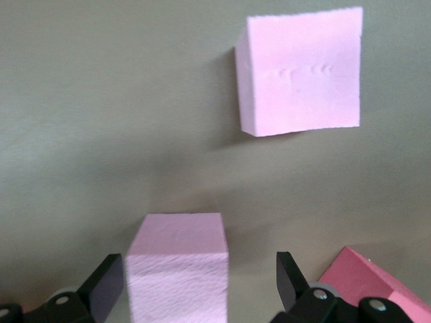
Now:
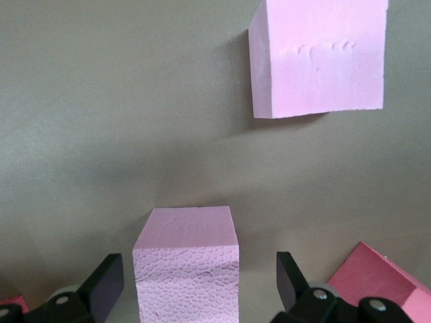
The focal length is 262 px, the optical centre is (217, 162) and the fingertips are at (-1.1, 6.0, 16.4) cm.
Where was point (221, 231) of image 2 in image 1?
[212, 238]
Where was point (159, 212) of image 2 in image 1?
[152, 218]
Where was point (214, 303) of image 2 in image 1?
[202, 307]
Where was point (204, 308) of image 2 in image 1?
[193, 312]
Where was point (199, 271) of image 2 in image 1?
[189, 277]
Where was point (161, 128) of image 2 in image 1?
[152, 142]
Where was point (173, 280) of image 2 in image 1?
[164, 284]
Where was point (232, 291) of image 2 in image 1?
[220, 296]
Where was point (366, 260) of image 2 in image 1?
[350, 263]
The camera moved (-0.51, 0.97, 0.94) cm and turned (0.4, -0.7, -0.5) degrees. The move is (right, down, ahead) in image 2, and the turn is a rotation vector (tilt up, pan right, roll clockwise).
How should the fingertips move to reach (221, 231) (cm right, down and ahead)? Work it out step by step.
In image 1: (212, 238)
Lens distortion: small, but the shift is too small to rely on once the turn is undone
Estimated depth ≈ 16.4 cm
Right of the camera = (x - centre x) * depth / focal length = (221 - 217) * 16.4 / 262 = 0.3 cm
Down from the camera = (y - centre y) * depth / focal length = (231 - 162) * 16.4 / 262 = 4.3 cm
Offset = (right, down, depth) - fingertips = (0.3, 4.3, 16.4) - (-1.1, 6.0, 16.4) = (1.4, -1.7, 0.0) cm
Between the fingers? maybe
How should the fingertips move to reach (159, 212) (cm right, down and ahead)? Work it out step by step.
In image 1: (152, 218)
Lens distortion: small
With the camera's turn undone = (152, 218) rotated by (-0.4, 0.7, 0.5) degrees = (155, 219)
Parallax in y = 219 - 212 = 7 px, too small to triangulate
Estimated depth ≈ 19.3 cm
Right of the camera = (x - centre x) * depth / focal length = (159 - 217) * 19.3 / 262 = -4.3 cm
Down from the camera = (y - centre y) * depth / focal length = (212 - 162) * 19.3 / 262 = 3.7 cm
Offset = (right, down, depth) - fingertips = (-4.3, 3.7, 19.3) - (-1.1, 6.0, 16.4) = (-3.2, -2.3, 2.9) cm
Between the fingers? no
